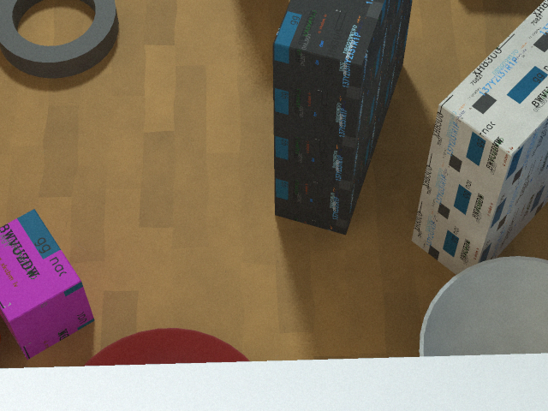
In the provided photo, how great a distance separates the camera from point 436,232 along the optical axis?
954 millimetres

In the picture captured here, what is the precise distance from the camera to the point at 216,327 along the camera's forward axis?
0.959 meters

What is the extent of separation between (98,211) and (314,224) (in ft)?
0.602

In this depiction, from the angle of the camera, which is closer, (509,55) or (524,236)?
(509,55)

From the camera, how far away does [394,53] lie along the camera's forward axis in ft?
3.210

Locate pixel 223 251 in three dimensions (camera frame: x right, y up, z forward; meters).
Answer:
(-0.042, -0.038, 0.993)

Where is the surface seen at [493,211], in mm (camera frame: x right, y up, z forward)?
(160, -5, 867)

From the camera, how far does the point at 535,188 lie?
3.071ft

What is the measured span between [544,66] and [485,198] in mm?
103

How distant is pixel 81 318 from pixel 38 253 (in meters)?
0.070

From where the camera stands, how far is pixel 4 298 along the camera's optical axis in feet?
2.925

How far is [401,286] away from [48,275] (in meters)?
0.285

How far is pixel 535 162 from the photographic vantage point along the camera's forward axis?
0.874 metres

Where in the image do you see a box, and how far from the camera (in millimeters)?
(332, 102), 838 millimeters

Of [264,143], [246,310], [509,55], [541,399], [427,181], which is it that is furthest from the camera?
[264,143]

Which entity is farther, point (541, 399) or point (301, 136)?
point (301, 136)

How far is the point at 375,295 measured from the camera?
3.189ft

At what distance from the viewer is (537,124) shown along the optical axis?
31.95 inches
